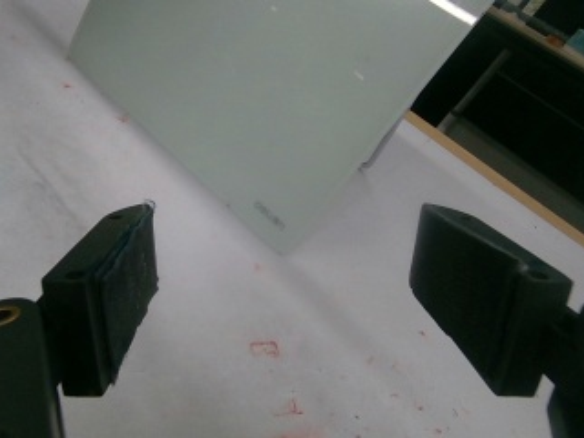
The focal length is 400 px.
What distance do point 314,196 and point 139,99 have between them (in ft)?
0.432

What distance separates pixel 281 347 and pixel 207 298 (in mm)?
42

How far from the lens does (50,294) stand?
6.1 cm

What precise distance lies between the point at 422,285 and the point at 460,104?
5.534 ft

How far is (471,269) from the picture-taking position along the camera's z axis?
8.6cm

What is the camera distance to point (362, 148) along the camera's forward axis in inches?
7.99

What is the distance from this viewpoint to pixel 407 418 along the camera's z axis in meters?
0.189

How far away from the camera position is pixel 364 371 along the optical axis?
7.72 inches

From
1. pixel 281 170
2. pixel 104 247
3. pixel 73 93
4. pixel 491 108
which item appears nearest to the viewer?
pixel 104 247

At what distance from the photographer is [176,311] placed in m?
0.172

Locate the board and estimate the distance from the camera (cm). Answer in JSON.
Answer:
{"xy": [260, 101], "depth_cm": 21.9}

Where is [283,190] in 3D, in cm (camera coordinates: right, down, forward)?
(-0.5, -1.6, 21.9)

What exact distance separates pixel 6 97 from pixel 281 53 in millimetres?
161

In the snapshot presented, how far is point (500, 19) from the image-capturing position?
1084 millimetres

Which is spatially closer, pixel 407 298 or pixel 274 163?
pixel 274 163

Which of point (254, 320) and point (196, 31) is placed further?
point (196, 31)

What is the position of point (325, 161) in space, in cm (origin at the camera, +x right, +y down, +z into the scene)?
(1.7, -3.0, 21.0)

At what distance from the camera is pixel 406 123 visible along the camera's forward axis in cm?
44.8
